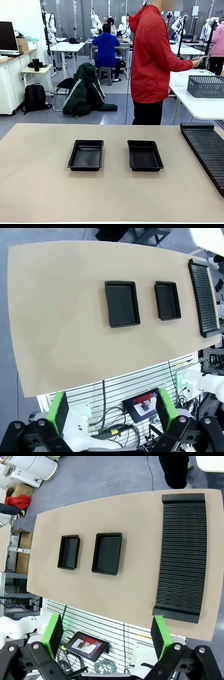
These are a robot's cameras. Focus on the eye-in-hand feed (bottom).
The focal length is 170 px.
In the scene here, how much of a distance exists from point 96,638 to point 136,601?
0.413m

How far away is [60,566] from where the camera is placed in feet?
3.032

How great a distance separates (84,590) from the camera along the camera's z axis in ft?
2.765

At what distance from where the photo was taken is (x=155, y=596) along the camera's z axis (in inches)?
25.66

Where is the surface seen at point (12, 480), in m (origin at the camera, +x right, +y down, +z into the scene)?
(-2.014, -1.820, 2.654)

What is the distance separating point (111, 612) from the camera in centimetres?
75.0

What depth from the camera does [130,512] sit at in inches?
29.28

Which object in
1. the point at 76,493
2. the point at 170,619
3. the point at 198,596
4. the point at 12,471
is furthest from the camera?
the point at 12,471

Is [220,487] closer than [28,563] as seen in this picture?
Yes

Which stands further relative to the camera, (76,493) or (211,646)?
(76,493)

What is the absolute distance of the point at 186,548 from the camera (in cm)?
58.1

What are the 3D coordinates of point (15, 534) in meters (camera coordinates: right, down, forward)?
(-1.562, -0.561, 2.351)

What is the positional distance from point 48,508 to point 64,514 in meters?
1.855

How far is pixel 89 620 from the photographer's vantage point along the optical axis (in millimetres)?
975

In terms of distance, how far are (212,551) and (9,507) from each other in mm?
3420

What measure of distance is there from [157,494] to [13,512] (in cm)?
315.2

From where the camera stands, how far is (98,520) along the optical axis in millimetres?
837

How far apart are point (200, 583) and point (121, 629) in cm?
49.3

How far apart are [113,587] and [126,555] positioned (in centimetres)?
15.9

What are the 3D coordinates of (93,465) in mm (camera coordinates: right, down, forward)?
(-242, -1473, 2076)

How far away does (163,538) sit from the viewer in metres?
0.631

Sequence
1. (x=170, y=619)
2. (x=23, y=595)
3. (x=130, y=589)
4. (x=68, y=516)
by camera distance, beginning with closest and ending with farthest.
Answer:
(x=170, y=619) → (x=130, y=589) → (x=68, y=516) → (x=23, y=595)

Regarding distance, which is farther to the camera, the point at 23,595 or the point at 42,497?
the point at 42,497
